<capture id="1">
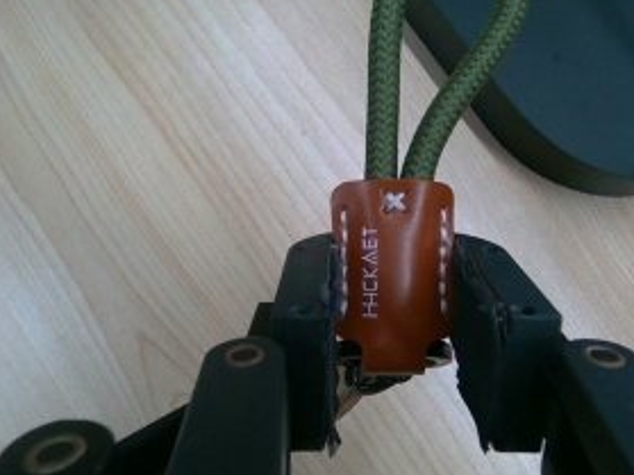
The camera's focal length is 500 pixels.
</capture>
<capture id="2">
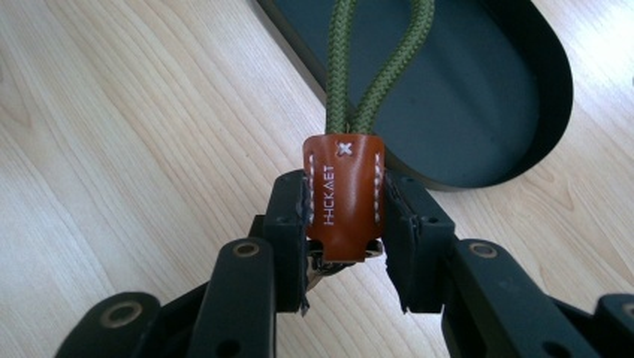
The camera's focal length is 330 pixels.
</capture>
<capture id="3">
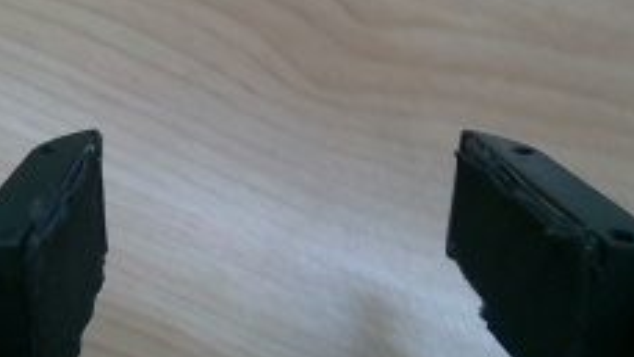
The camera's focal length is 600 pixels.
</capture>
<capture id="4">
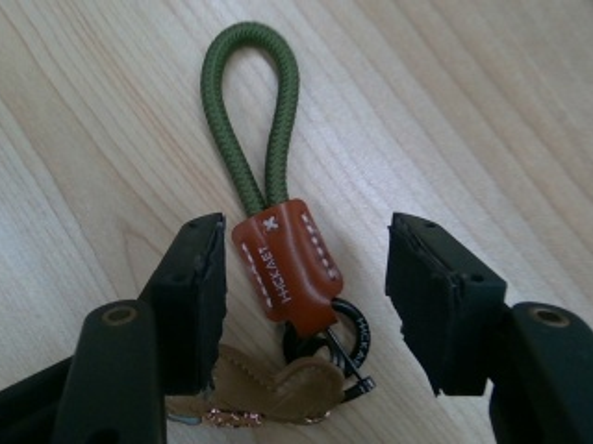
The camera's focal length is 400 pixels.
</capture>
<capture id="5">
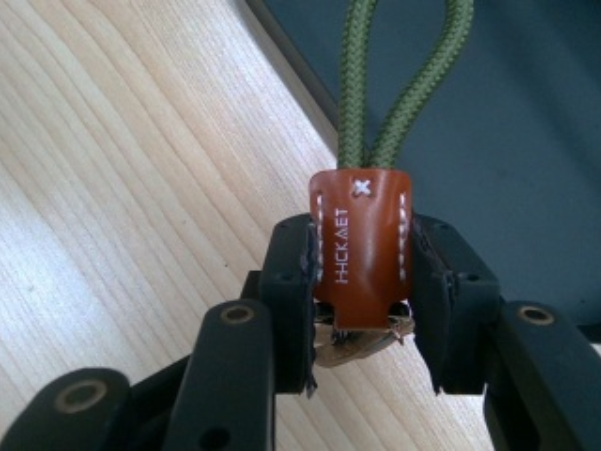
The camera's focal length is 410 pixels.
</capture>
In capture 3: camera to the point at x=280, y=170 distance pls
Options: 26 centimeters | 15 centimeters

15 centimeters

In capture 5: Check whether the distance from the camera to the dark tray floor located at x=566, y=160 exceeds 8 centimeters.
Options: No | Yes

Yes

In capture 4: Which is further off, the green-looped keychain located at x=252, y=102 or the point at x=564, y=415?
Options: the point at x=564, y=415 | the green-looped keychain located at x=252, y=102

the green-looped keychain located at x=252, y=102

